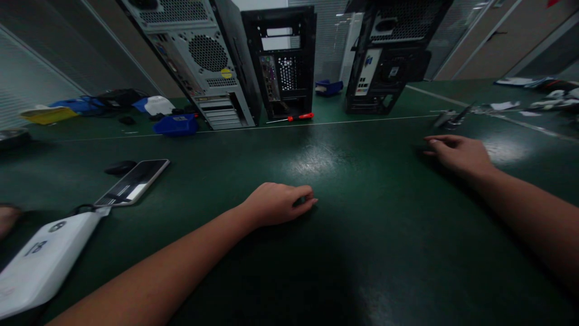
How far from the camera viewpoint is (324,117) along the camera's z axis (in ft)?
1.995

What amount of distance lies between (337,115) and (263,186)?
0.544 m

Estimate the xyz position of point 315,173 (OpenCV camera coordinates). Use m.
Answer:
(0.053, 0.036, 0.330)

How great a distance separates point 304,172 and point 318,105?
58.5 centimetres

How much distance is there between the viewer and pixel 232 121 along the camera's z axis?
1.728 feet

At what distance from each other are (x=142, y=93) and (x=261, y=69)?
40.30 inches

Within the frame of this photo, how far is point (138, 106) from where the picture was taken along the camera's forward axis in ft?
2.469

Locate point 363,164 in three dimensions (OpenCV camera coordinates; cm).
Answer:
(17.7, 0.7, 35.1)

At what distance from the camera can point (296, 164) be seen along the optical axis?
1.184 feet

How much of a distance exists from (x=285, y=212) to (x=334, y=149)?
0.278 metres

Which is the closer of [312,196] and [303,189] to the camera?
[303,189]

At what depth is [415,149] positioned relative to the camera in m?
0.391

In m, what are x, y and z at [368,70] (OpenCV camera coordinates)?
(0.248, -0.397, 0.459)

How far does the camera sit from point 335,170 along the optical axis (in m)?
0.336

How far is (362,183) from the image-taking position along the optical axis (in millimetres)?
302

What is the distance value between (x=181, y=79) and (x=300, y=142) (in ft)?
1.343

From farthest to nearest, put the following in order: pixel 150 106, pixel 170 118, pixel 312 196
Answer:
pixel 150 106, pixel 170 118, pixel 312 196

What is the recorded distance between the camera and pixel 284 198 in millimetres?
215

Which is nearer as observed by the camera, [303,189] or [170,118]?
[303,189]

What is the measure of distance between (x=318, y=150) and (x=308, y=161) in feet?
0.217

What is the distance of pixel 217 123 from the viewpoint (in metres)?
0.533

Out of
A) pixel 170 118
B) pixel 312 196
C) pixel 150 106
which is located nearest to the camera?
pixel 312 196

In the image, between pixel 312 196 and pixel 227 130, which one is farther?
pixel 227 130
